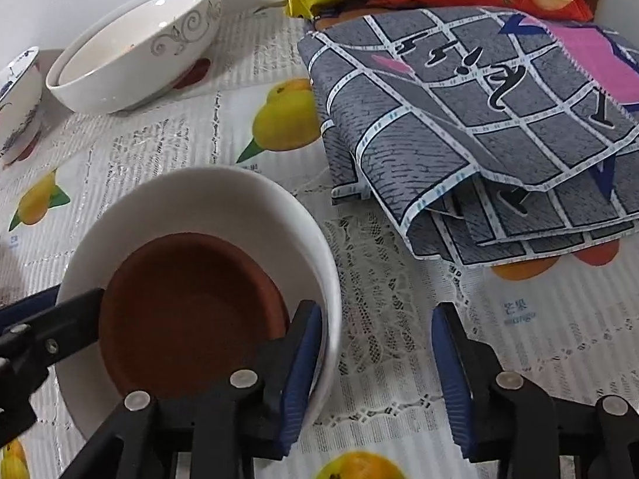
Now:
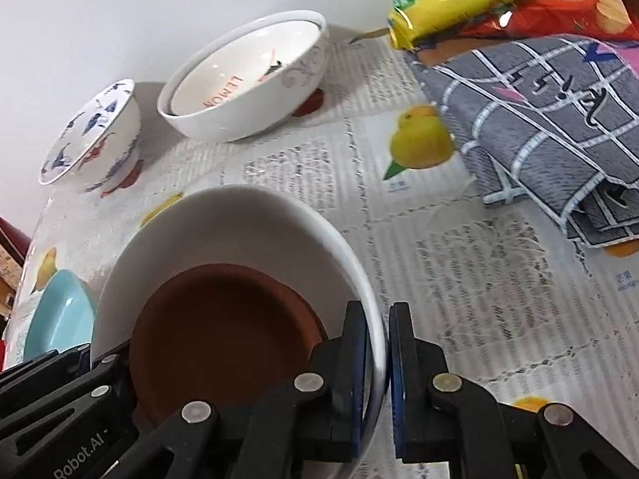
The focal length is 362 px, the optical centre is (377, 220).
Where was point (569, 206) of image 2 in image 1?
[412, 210]
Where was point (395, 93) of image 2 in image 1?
[280, 64]
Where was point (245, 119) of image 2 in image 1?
[115, 91]
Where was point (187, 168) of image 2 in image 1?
[71, 141]
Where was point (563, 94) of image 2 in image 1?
[465, 69]
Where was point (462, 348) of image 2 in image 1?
hidden
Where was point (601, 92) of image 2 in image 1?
[518, 70]
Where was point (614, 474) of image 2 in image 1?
on the gripper
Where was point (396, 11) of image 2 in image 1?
out of view
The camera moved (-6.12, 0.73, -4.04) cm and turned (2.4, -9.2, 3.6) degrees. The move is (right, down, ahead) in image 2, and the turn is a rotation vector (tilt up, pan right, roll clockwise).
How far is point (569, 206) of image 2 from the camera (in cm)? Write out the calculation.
In image 1: (412, 210)
Lens distortion: too large to triangulate
Depth: about 15.4 cm
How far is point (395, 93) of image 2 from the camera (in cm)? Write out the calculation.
In image 1: (280, 64)
Lens distortion: too large to triangulate
Depth: about 33.1 cm
